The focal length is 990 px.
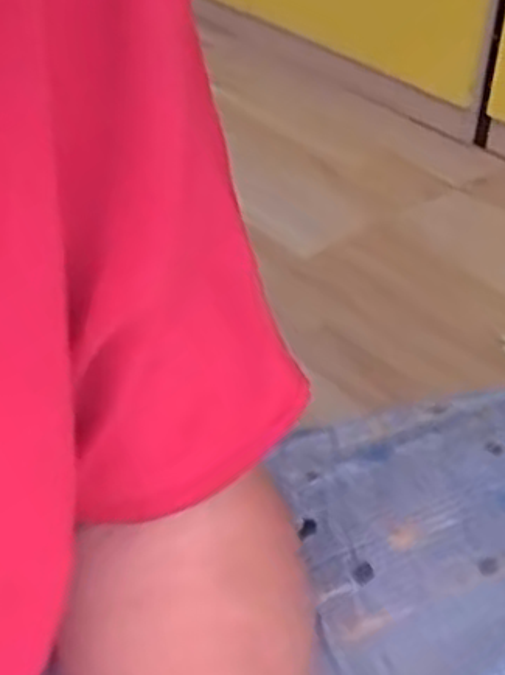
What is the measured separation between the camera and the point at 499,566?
0.340 meters

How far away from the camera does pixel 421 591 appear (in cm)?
34.9

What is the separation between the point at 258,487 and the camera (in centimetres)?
36.5

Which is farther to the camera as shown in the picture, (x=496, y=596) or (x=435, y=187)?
(x=435, y=187)

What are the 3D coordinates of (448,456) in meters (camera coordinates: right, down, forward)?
(0.071, 0.043, 0.369)

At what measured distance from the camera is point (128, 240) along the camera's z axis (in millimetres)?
232

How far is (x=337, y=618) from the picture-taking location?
360 millimetres

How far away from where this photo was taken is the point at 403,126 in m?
1.459

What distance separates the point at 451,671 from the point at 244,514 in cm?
8.4

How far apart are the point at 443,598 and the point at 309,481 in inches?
2.73

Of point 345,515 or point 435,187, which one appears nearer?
point 345,515

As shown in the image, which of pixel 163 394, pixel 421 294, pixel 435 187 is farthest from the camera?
pixel 435 187

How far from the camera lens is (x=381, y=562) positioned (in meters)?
0.358

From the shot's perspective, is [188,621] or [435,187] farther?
[435,187]

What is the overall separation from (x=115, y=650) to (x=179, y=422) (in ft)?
0.253

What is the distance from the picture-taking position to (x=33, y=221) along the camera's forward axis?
0.212 metres

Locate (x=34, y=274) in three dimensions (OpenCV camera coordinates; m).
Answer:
(-0.049, -0.014, 0.218)

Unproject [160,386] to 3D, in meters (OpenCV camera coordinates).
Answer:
(-0.030, 0.016, 0.322)

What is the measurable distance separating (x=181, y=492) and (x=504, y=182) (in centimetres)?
113.8

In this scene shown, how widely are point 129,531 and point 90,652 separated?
4.0cm

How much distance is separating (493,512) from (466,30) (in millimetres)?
1143

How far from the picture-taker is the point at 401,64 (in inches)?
57.34

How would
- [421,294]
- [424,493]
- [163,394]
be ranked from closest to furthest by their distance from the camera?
[163,394] → [424,493] → [421,294]
